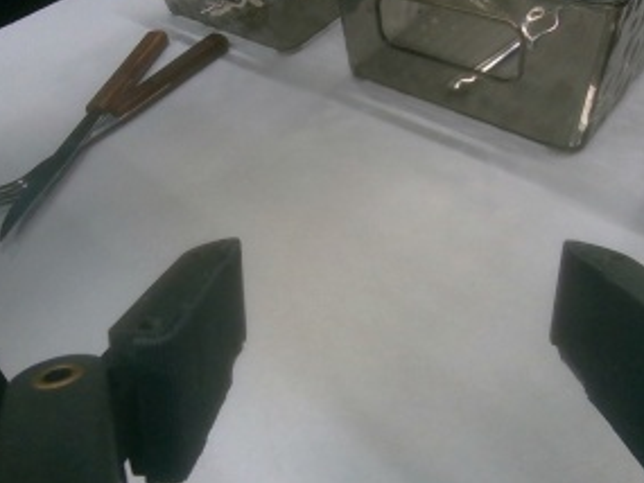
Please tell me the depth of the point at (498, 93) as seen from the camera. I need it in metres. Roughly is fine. Estimated at 0.24 metres.
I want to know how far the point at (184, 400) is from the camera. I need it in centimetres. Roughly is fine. About 7 centimetres.
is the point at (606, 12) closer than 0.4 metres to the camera yes
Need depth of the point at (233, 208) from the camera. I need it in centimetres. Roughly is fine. Around 26 centimetres.
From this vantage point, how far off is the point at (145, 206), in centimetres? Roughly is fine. That's 27 centimetres.
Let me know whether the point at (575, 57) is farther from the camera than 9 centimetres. yes
